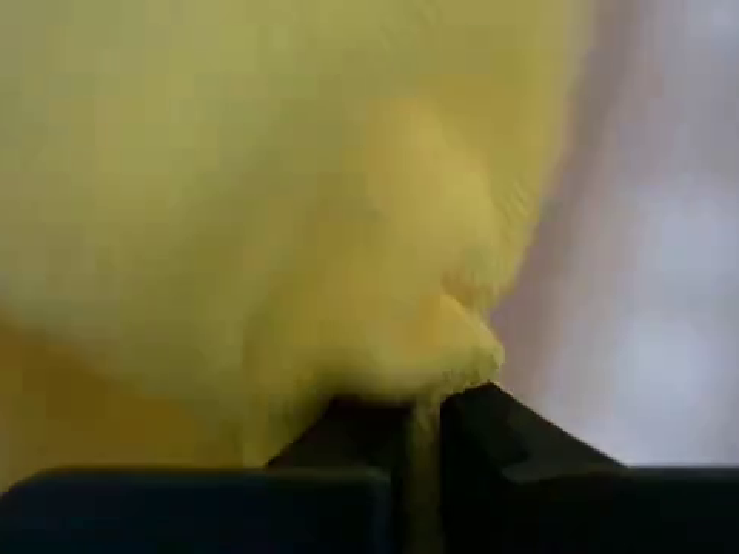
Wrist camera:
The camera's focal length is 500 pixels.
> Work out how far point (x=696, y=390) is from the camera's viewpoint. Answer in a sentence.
Relative to the camera, point (x=696, y=390) sits at a depth of 19.4 centimetres.
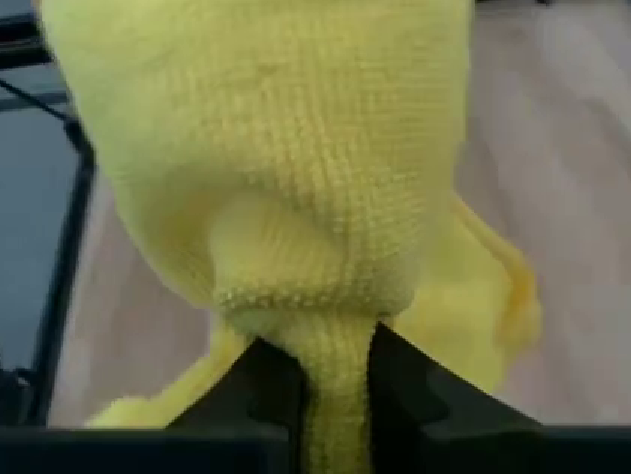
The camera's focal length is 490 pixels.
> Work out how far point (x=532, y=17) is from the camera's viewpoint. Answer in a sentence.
Relative to the camera, point (x=532, y=17) sits at a depth of 48.5 centimetres.
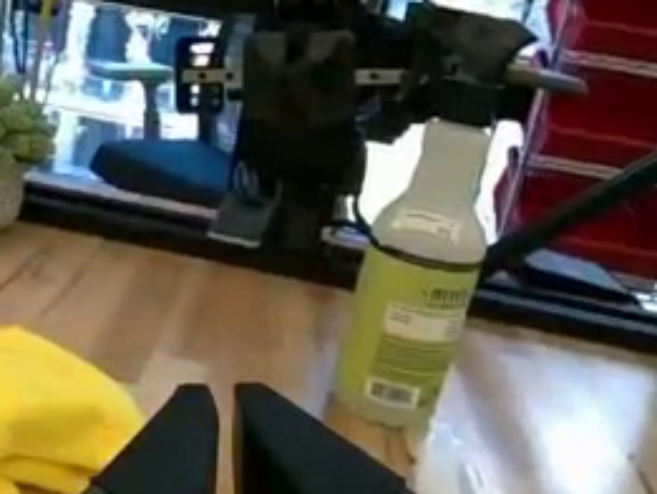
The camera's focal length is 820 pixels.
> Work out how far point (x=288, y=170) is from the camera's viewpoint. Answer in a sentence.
Relative to the camera, point (x=288, y=170) sits at a depth of 75.4 centimetres.
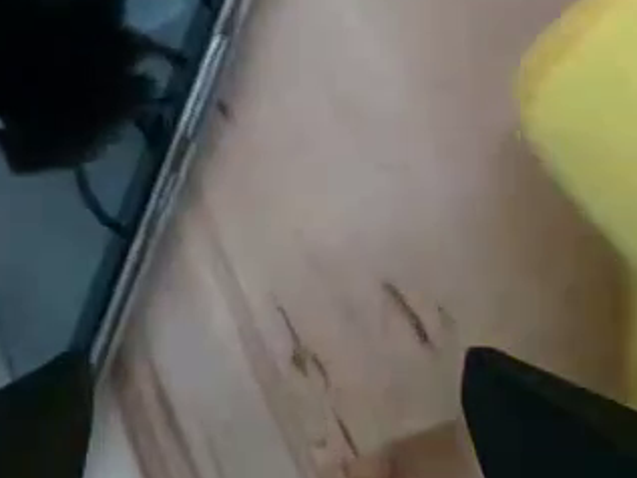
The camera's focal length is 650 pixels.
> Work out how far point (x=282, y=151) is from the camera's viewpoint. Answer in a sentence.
Relative to the camera, point (x=282, y=151) sits at a depth of 13.0 centimetres.
